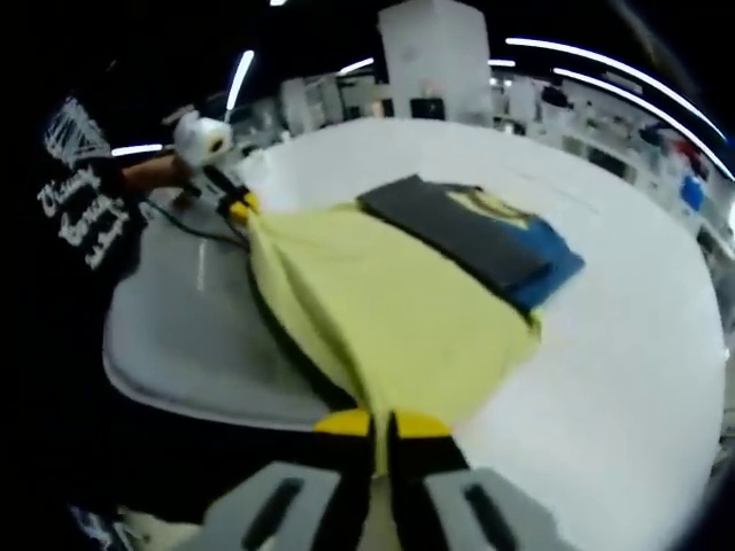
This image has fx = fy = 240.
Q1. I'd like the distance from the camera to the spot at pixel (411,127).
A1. 921 millimetres.

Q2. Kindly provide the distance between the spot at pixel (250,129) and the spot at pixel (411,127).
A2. 5041 millimetres.

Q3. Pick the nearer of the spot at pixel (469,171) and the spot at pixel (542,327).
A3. The spot at pixel (542,327).

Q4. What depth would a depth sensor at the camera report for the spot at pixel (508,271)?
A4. 238 millimetres.

